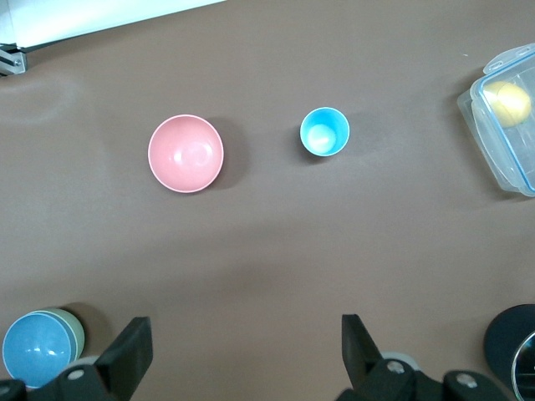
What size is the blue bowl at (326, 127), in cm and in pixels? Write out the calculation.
True size ≈ 8.1 cm
Edges: (300, 131), (349, 131)
Apparent size = 349 - 300 = 49 px
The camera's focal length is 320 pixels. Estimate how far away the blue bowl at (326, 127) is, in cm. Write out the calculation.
Distance from the camera = focal length × true size / apparent size = 320 × 8.1 / 49 = 52.9 cm
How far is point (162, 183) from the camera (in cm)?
57.6
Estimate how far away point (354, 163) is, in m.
0.587
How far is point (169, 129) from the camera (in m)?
0.579
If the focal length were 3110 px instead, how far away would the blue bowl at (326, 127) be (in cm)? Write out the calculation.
Distance from the camera = focal length × true size / apparent size = 3110 × 8.1 / 49 = 514.1 cm
